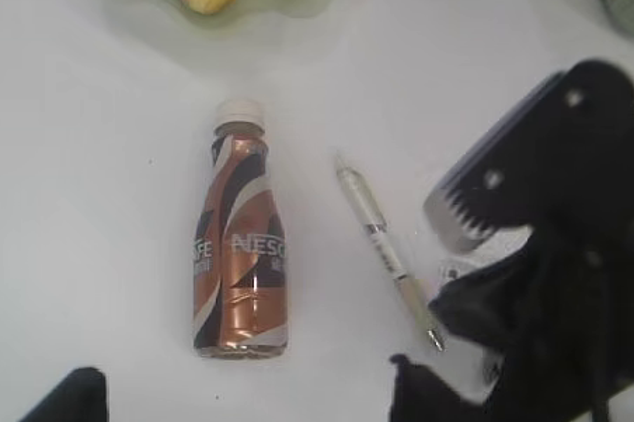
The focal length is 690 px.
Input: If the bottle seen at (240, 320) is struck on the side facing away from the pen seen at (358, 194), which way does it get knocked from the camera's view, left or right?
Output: right
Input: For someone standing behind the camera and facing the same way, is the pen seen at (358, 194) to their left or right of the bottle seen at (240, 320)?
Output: right
